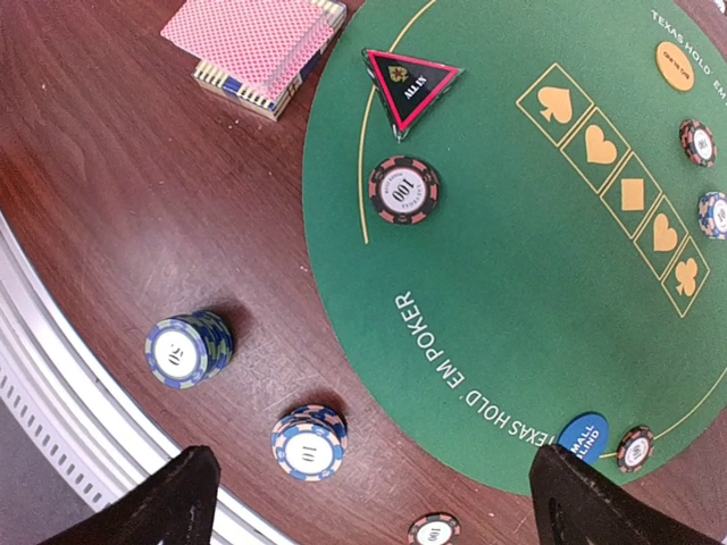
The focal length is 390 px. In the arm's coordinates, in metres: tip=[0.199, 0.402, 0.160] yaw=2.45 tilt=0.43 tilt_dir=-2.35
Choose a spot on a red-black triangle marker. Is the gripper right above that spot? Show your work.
Red-black triangle marker: at (410, 82)
Spot straight below the gripper: (365, 361)
Offset right in the image ≈ 0.031 m
Offset up in the image ≈ 0.175 m
Image right, in the arm's axes = (cos(yaw), sin(yaw)) = (cos(2.45), sin(2.45)) = (-0.770, 0.638)
Image up, in the arm's axes = (-sin(yaw), cos(yaw)) = (-0.638, -0.770)
Move = offset right * image right + offset up * image up = 0.031 * (-0.770, 0.638) + 0.175 * (-0.638, -0.770) = (-0.136, -0.115) m
Target = tip + move = (0.199, 0.402) + (-0.136, -0.115) = (0.063, 0.287) m
Distance to move = sqrt((-0.136)^2 + (-0.115)^2) = 0.178 m
Lined up (within 0.02 m)? 0.178 >= 0.02, so no
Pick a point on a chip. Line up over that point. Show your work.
Chip: at (402, 184)
Spot straight below the gripper: (365, 361)
Offset right in the image ≈ 0.024 m
Offset up in the image ≈ 0.106 m
Image right, in the arm's axes = (cos(yaw), sin(yaw)) = (cos(2.45), sin(2.45)) = (-0.770, 0.638)
Image up, in the arm's axes = (-sin(yaw), cos(yaw)) = (-0.638, -0.770)
Move = offset right * image right + offset up * image up = 0.024 * (-0.770, 0.638) + 0.106 * (-0.638, -0.770) = (-0.086, -0.066) m
Target = tip + move = (0.199, 0.402) + (-0.086, -0.066) = (0.113, 0.336) m
Distance to move = sqrt((-0.086)^2 + (-0.066)^2) = 0.108 m
Lined up to begin with (within 0.02 m)? 0.108 >= 0.02, so no
